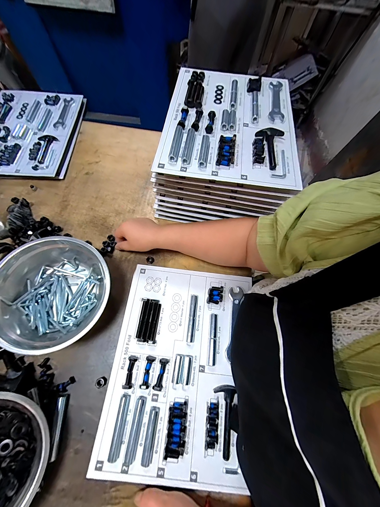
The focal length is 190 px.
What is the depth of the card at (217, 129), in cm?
41.7
